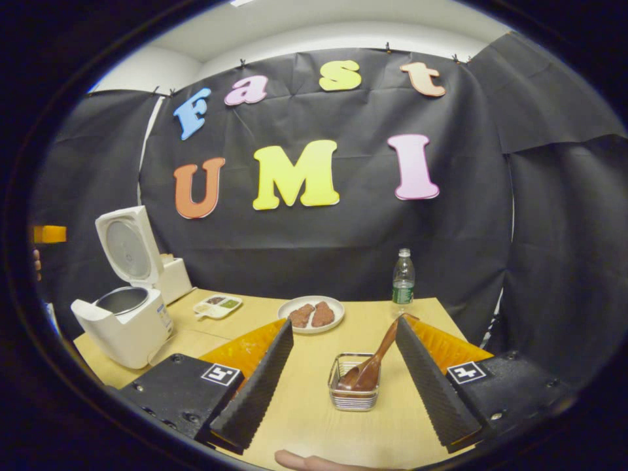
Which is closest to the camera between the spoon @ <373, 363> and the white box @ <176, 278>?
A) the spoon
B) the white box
A
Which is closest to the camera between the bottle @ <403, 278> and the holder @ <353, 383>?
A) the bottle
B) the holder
B
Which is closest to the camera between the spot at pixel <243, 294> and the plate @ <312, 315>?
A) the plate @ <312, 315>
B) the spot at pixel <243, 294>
A
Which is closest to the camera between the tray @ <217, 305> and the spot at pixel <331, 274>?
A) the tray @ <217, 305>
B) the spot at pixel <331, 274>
A
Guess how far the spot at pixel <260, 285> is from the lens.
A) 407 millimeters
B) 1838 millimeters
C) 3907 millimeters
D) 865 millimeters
D
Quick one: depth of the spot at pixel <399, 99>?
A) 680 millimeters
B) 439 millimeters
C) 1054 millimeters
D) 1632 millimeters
A
